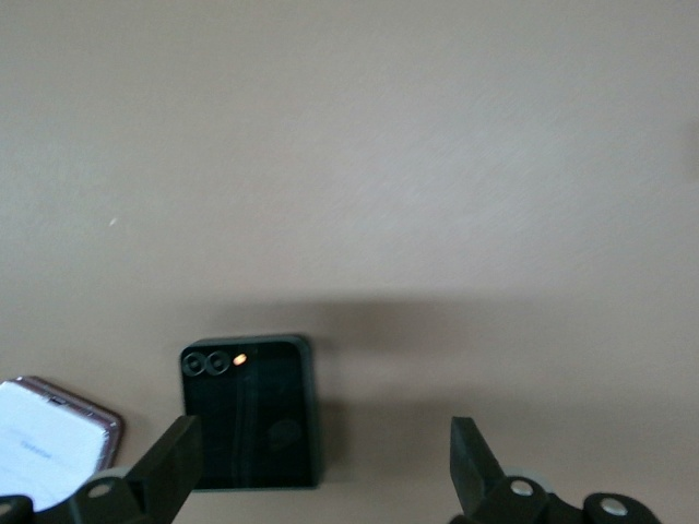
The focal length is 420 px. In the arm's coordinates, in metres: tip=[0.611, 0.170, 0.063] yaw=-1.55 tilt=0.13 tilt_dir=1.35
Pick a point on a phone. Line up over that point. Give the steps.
Phone: at (248, 386)
Spot straight below the gripper: (350, 372)
Offset right in the image: about -0.050 m
Offset up in the image: about -0.002 m
Image right, in the arm's axes = (cos(yaw), sin(yaw)) = (cos(-1.55), sin(-1.55)) = (0.021, -1.000)
Image up, in the arm's axes = (-sin(yaw), cos(yaw)) = (1.000, 0.021)
Move = offset right * image right + offset up * image up = -0.050 * (0.021, -1.000) + (-0.002) * (1.000, 0.021) = (-0.003, 0.050) m
Target = tip + move = (0.611, 0.170) + (-0.003, 0.050) = (0.608, 0.220) m
Distance to move = sqrt((-0.003)^2 + 0.050^2) = 0.050 m
Already lined up (within 0.02 m)? 0.050 >= 0.02, so no
